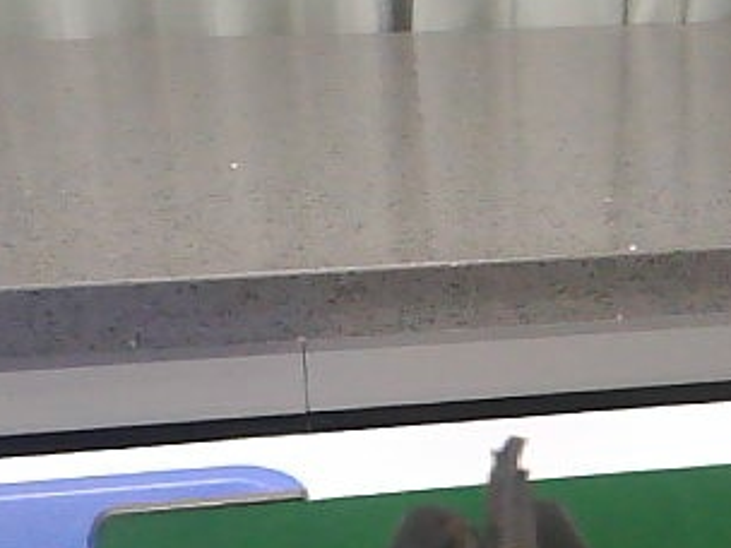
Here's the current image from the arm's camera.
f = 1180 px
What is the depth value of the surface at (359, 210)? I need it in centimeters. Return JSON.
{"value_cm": 64.8}
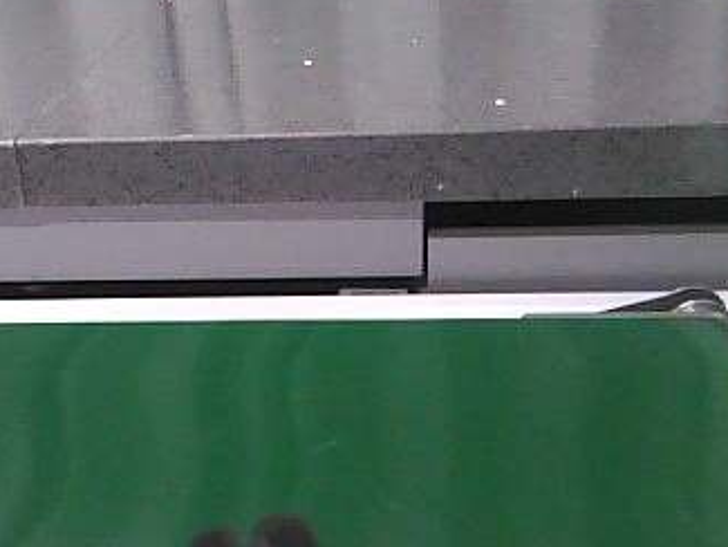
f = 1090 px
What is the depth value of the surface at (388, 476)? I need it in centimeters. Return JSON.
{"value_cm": 33.3}
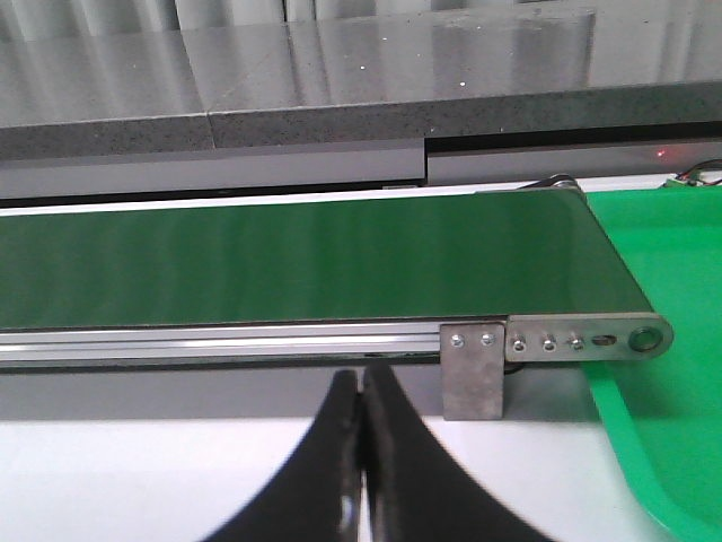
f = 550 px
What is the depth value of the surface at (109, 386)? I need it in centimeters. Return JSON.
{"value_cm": 37.9}
